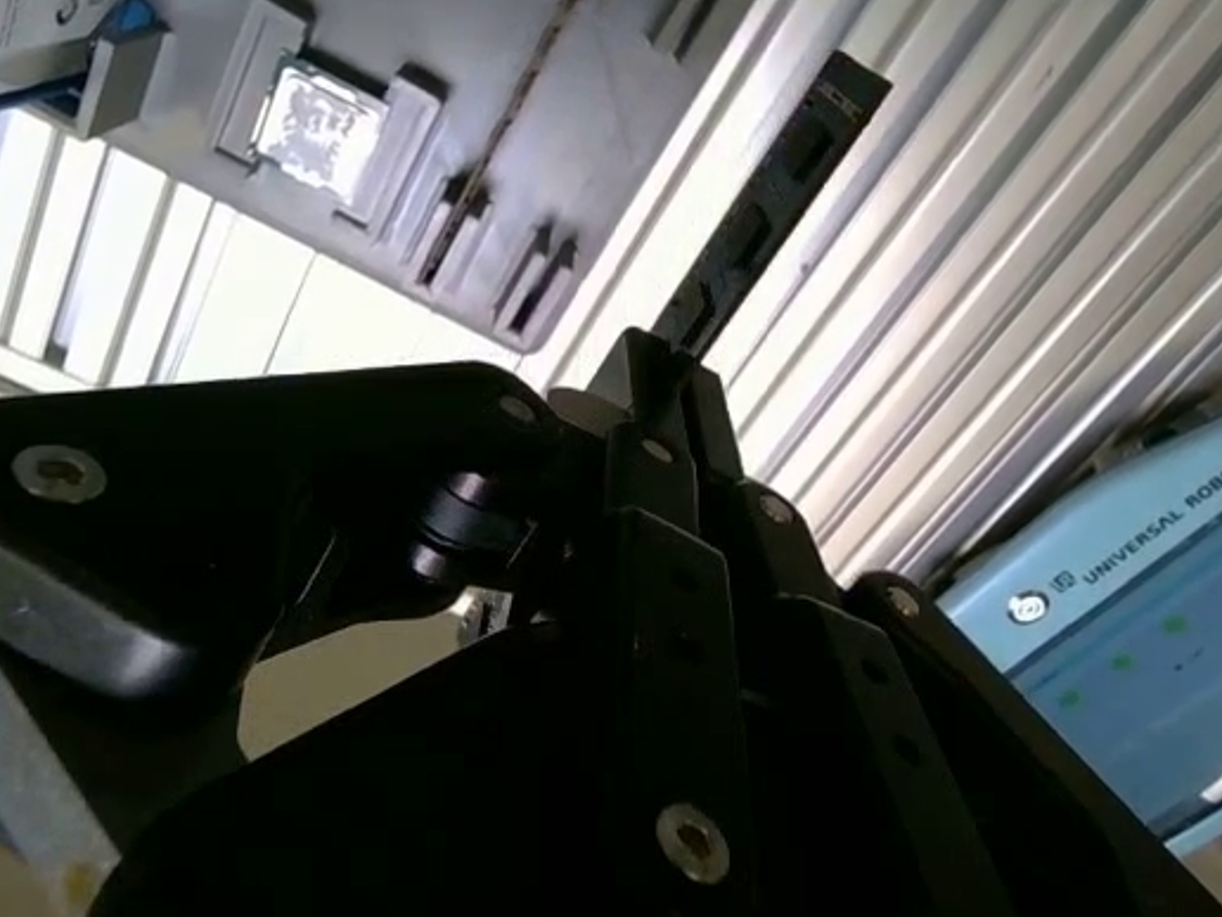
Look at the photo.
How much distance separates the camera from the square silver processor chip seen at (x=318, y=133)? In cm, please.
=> 30.8 centimeters
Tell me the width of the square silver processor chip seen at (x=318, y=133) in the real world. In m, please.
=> 0.036 meters
